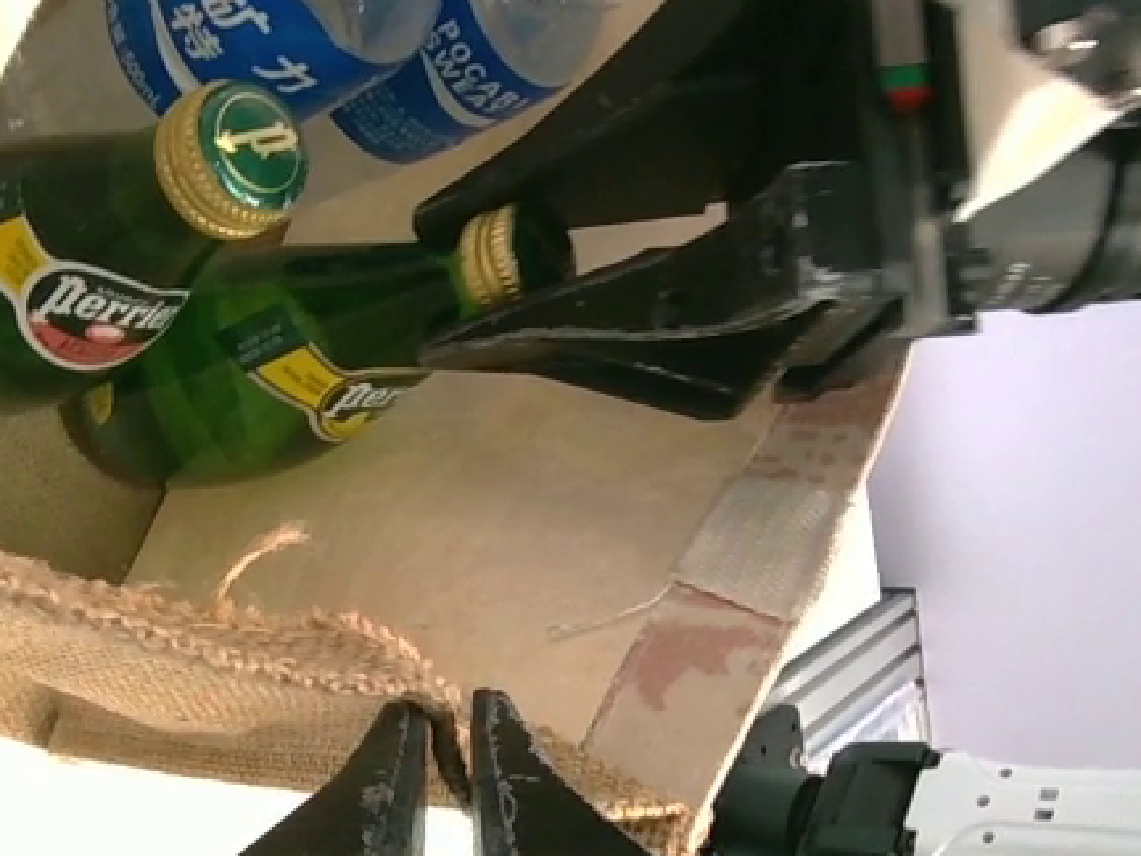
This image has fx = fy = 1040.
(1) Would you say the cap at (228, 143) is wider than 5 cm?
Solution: No.
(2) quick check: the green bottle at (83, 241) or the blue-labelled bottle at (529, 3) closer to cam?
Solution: The green bottle.
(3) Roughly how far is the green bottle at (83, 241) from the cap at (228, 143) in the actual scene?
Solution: 5.1 cm.
